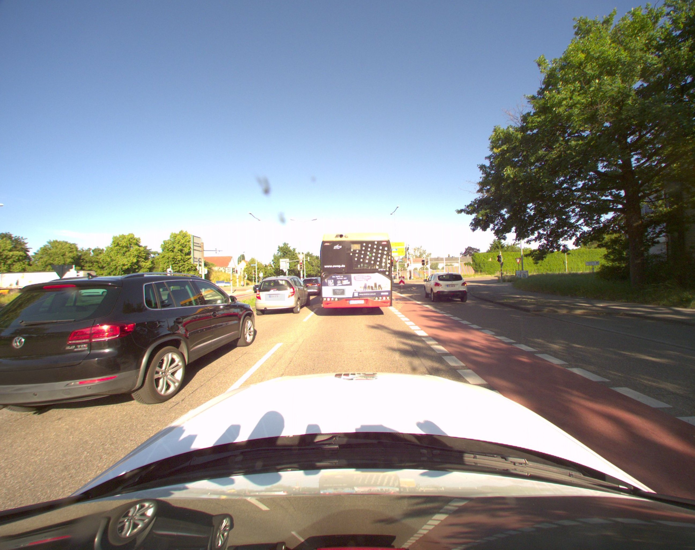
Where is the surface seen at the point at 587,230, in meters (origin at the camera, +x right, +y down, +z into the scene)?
(13.73, -2.50, 15.20)

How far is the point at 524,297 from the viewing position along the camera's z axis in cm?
1340

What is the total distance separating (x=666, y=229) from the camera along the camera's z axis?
48.6 ft

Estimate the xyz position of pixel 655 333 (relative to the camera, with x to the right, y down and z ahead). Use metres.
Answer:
(7.16, 1.39, 6.13)

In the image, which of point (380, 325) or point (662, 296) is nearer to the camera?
point (380, 325)

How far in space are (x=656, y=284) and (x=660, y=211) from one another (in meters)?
5.45

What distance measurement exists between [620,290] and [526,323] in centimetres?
724

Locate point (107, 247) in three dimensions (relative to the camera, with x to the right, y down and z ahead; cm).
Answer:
(-5181, -543, 5506)

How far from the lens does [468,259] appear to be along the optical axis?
73.8 meters

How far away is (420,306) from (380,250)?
440cm

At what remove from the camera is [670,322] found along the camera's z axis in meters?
7.03

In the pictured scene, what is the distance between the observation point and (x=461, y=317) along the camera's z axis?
8.93m

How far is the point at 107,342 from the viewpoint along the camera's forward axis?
2821 millimetres

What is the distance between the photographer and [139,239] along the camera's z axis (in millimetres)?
59234

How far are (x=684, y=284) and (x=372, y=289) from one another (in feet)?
44.8

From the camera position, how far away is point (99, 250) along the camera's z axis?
59.3 meters

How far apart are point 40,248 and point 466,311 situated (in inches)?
3786

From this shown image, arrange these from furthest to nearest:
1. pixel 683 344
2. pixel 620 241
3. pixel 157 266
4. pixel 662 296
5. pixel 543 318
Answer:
pixel 157 266, pixel 620 241, pixel 662 296, pixel 543 318, pixel 683 344

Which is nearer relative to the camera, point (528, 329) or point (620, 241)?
point (528, 329)

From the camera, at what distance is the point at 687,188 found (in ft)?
46.1

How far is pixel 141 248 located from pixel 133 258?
2.80m

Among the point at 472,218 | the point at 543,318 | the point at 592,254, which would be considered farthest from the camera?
the point at 592,254

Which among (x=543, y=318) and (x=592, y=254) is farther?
(x=592, y=254)
